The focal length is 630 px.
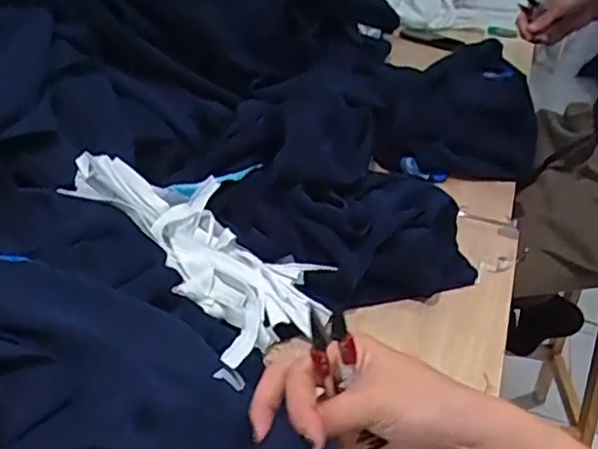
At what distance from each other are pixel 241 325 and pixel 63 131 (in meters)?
0.239

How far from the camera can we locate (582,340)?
1424 mm

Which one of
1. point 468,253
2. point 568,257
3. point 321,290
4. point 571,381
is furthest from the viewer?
point 571,381

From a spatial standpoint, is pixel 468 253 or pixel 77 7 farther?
pixel 468 253

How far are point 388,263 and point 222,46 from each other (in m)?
0.311

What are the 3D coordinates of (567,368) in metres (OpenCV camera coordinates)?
(0.629, 0.338, 1.489)

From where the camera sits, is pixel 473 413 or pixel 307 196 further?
pixel 307 196

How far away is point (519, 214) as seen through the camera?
1006 millimetres

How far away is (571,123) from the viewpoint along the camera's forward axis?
3.467 ft

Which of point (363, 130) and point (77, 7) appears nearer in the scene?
point (77, 7)

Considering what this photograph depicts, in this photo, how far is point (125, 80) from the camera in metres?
0.647

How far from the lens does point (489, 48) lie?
104.0 centimetres

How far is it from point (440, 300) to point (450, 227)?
8.4cm

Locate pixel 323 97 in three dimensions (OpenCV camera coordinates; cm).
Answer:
(2.8, -14.4, 71.6)

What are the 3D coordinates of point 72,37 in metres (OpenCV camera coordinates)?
(-0.222, -0.184, 0.624)

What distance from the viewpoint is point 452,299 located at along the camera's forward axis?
678 mm

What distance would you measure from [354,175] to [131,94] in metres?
0.248

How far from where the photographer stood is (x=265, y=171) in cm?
68.7

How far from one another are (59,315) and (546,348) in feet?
4.299

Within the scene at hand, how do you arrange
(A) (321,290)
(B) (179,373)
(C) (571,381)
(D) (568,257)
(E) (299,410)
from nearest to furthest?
(E) (299,410) < (B) (179,373) < (A) (321,290) < (D) (568,257) < (C) (571,381)

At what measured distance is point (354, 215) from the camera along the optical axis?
0.632m

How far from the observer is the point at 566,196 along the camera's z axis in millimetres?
994

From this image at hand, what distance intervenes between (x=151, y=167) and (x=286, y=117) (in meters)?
0.151
